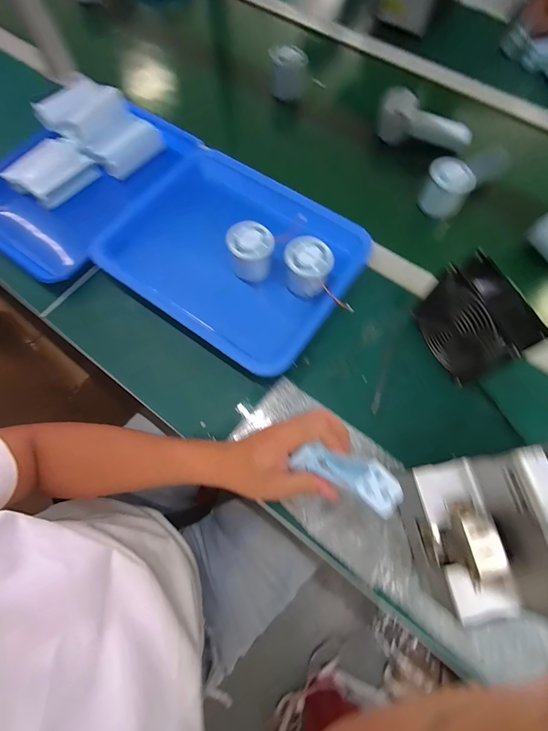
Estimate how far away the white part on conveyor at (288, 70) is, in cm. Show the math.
Opposite edges: (286, 44), (291, 103)
Actual span ≈ 10.8 cm
Span in pixels = sqrt((291 - 286)^2 + (103 - 44)^2) = 59 px
Focal length ≈ 330 px
Distance = focal length * actual span / span in pixels = 330 * 10.8 / 59 = 60.4 cm
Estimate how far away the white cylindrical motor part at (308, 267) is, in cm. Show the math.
Opposite edges: (308, 235), (308, 298)
Actual span ≈ 8.3 cm
Span in pixels = 298 - 235 = 63 px
Distance = focal length * actual span / span in pixels = 330 * 8.3 / 63 = 43.5 cm
